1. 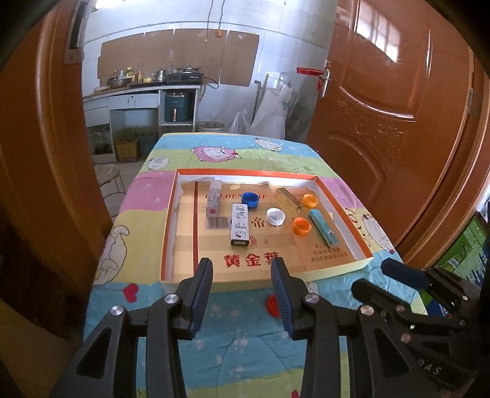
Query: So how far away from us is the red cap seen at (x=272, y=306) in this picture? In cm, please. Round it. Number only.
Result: 20
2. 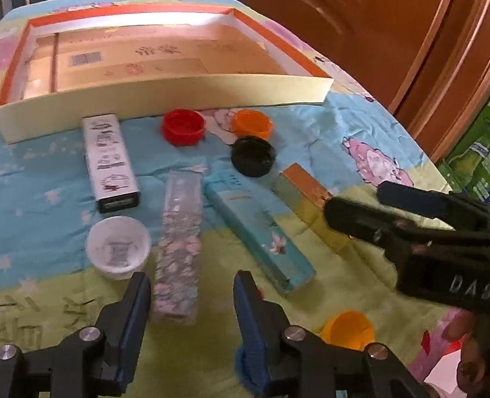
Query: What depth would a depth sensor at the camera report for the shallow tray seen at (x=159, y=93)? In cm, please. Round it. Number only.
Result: 19
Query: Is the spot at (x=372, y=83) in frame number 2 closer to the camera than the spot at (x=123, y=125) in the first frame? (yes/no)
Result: Yes.
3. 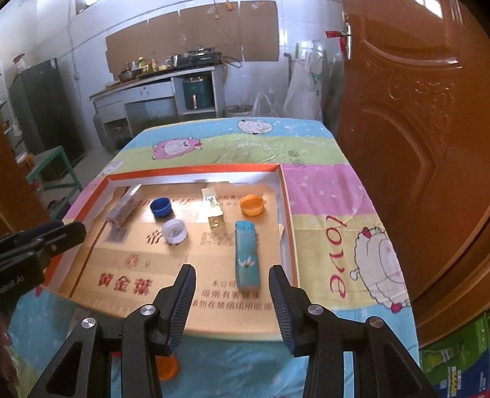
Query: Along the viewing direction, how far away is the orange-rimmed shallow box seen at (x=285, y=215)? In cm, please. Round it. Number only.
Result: 23
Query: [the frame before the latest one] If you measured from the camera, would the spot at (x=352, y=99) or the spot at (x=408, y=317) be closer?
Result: spot at (x=408, y=317)
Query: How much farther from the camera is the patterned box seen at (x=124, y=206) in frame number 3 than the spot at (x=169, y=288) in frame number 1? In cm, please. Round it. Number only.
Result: 8
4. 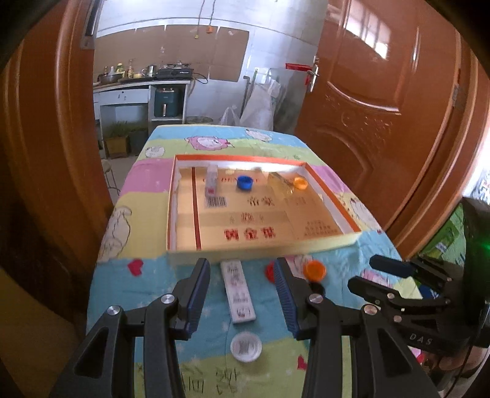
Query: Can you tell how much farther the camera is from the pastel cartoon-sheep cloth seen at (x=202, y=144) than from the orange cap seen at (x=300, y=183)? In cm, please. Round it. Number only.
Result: 8
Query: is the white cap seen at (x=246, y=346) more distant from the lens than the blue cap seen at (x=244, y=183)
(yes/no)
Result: No.
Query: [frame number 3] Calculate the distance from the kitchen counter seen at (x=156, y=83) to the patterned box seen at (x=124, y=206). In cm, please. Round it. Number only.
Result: 152
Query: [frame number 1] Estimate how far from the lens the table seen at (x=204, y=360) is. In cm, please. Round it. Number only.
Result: 14
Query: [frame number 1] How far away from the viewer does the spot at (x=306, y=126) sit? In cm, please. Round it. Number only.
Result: 144
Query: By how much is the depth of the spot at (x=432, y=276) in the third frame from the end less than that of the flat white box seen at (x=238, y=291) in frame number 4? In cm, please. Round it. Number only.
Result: 10
